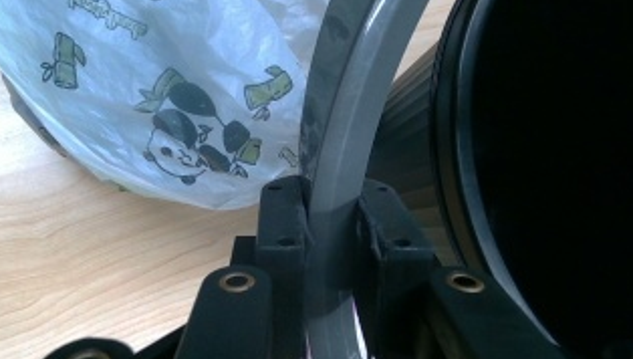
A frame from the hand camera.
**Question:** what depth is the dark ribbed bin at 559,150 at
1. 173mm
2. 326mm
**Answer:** 2.

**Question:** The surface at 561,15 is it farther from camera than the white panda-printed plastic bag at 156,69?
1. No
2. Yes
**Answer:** 2.

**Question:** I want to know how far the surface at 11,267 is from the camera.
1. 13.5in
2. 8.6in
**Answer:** 1.

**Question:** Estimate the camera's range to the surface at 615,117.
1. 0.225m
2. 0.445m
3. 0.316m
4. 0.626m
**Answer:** 3.

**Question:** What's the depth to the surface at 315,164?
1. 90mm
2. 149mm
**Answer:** 1.

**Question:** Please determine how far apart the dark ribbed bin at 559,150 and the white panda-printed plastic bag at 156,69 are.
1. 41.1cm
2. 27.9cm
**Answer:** 2.

